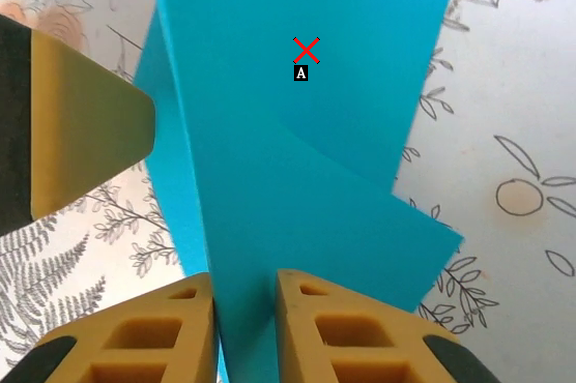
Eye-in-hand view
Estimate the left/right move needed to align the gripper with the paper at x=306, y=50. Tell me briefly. Roughly 16 mm to the right.
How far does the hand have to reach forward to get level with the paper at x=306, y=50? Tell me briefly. 40 mm from the fingertips.
